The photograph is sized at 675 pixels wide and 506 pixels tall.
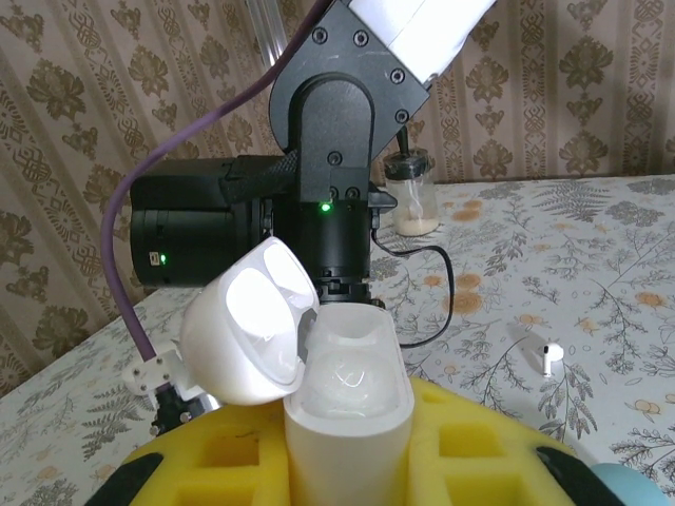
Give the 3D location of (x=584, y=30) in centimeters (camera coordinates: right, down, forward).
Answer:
(34.8, -31.9, 58.0)

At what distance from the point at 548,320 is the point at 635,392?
0.093 meters

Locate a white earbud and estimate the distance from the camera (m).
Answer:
(546, 355), 0.319 m

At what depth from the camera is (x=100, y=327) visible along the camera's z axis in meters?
0.568

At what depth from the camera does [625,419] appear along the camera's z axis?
0.888ft

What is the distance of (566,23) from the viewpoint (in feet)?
1.922

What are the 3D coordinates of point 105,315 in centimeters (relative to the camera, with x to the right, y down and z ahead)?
(-33.1, 8.7, 57.4)

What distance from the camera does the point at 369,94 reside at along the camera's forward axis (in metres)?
0.181

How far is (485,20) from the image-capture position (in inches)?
24.85

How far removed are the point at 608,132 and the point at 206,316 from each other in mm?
738

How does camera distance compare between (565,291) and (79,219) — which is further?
(79,219)

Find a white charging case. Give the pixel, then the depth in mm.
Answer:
(344,384), 66 mm

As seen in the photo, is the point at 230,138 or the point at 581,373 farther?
the point at 230,138

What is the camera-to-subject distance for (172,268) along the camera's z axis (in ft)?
0.673

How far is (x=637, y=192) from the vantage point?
544 millimetres

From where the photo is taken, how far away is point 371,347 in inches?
2.92

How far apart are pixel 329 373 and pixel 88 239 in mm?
592

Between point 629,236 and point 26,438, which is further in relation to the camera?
point 629,236

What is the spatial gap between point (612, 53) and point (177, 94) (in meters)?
0.656
